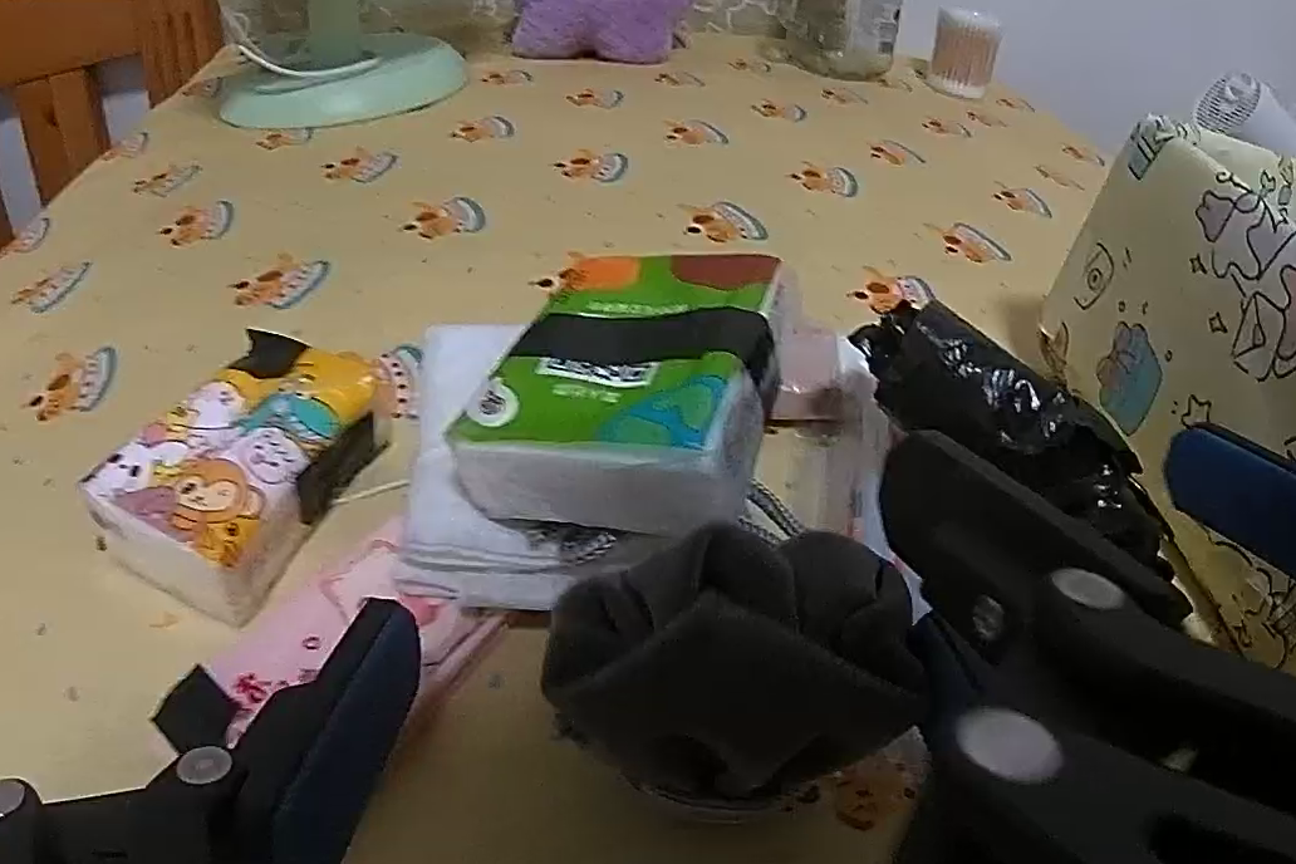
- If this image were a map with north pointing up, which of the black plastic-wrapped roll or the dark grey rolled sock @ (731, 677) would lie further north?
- the black plastic-wrapped roll
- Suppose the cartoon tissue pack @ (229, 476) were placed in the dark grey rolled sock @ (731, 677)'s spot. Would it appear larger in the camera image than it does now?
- yes
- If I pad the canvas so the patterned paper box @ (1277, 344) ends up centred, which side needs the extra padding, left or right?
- right
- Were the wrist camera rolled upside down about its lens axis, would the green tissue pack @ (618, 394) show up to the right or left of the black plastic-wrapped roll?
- right
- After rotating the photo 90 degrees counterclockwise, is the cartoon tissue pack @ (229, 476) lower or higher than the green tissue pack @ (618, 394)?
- lower
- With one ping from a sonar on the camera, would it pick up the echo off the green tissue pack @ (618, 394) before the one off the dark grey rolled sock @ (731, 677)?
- no
